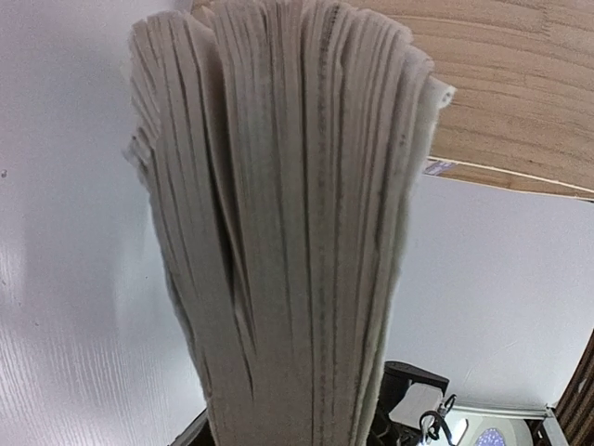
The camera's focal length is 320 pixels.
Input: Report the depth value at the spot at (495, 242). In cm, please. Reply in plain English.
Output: The camera is separated from the spot at (495, 242) by 74.8 centimeters.
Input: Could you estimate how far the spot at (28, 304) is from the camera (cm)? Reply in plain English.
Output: The distance from the camera to the spot at (28, 304) comes out to 15.1 centimeters.
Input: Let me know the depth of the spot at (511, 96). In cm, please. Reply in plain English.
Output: The spot at (511, 96) lies at roughly 16.9 centimeters from the camera.
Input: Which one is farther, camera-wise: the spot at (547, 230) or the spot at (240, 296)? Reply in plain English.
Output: Of the two, the spot at (547, 230) and the spot at (240, 296), the farther is the spot at (547, 230).
